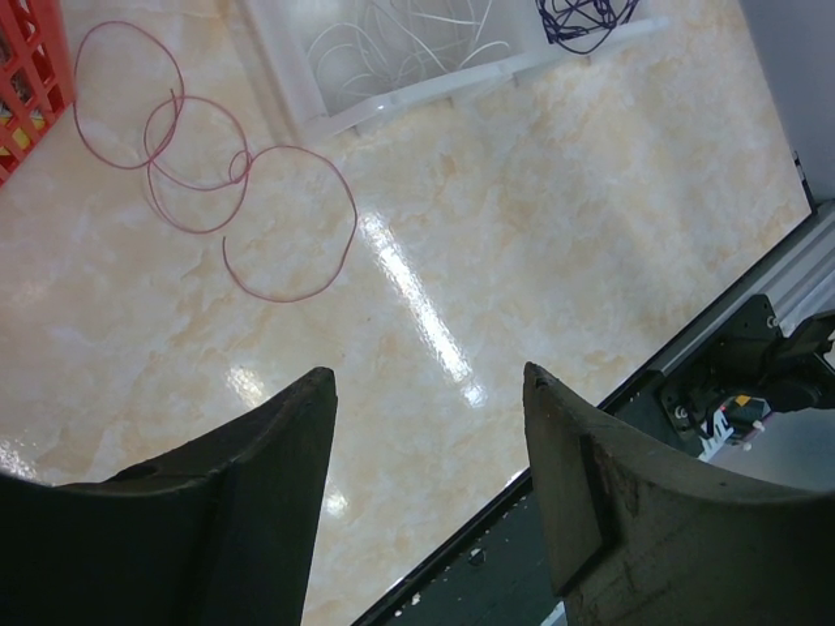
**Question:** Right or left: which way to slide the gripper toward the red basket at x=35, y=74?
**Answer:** Should be left.

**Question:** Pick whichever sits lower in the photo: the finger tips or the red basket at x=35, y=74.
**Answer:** The finger tips are lower in the photo.

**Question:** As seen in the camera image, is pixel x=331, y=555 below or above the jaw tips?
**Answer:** In the camera image, pixel x=331, y=555 is below the jaw tips.

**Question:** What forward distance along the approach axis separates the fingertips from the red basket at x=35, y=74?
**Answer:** I'd say 6.6 inches.

